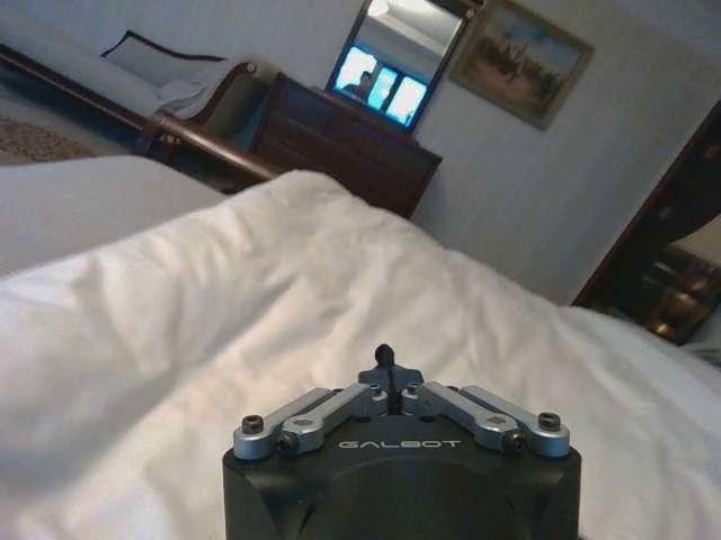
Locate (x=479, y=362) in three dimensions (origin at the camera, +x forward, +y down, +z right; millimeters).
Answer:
(660, 129, 173)

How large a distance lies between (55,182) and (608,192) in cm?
345.1

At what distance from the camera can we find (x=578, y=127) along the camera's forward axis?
3.168 m

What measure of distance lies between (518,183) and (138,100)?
260.6 centimetres

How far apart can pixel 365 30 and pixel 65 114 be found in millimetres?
2041

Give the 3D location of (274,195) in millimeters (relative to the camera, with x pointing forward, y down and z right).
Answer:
(947, -172, -188)

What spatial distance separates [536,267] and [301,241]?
3097mm

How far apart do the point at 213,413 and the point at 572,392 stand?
0.637 m

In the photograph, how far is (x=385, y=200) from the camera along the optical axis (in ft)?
9.574

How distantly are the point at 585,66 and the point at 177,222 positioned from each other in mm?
3346

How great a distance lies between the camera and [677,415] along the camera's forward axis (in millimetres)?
902

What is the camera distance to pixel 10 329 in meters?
0.260

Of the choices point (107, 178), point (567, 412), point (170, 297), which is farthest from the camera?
point (107, 178)

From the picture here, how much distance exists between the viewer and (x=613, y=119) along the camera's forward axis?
3.141 metres

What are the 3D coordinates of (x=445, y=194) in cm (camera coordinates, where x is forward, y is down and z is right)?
(335.9, -62.0, 62.5)

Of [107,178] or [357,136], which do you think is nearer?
[107,178]

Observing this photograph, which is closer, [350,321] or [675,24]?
[350,321]

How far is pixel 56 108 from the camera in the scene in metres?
2.850

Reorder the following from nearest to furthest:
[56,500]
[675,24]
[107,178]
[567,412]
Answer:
[56,500]
[567,412]
[107,178]
[675,24]

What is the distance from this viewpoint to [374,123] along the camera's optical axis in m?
2.781

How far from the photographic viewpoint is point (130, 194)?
106.5 centimetres

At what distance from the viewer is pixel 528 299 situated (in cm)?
136.2

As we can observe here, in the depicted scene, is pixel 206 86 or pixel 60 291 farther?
pixel 206 86
